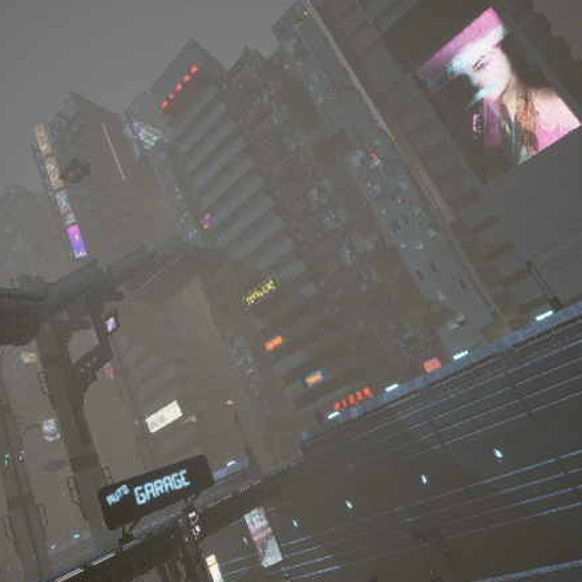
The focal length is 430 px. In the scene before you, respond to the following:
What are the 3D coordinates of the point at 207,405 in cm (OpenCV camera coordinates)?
(-1241, 1717, 6095)

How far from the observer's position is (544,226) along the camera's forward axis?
127ft

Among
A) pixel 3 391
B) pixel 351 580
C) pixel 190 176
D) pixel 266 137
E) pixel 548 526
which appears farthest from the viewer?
pixel 190 176

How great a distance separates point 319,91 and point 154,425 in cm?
4949

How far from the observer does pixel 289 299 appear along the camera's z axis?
48.8 m

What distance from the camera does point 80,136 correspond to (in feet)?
247

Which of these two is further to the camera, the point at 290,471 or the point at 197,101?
the point at 197,101

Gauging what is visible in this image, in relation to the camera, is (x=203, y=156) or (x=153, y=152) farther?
(x=153, y=152)

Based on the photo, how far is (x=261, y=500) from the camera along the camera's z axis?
103ft

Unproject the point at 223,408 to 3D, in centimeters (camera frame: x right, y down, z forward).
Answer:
(-1049, 1835, 6375)

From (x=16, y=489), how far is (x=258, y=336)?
98.9 ft

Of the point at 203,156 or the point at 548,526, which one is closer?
the point at 548,526

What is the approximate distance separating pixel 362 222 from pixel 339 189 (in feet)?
16.1

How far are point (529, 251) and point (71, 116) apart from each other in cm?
7619

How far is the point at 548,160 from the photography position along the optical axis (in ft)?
128

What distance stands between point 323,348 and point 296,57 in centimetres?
3575

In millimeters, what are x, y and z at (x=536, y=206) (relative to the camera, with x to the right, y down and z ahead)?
(21209, -7086, 39135)

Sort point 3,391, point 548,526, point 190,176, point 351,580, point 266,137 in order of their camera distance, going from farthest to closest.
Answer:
point 190,176
point 266,137
point 3,391
point 351,580
point 548,526

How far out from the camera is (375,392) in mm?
45735

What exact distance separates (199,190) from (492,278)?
121 feet

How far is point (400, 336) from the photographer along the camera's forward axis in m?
43.4

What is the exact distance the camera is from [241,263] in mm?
53203

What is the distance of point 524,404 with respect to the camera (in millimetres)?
28121
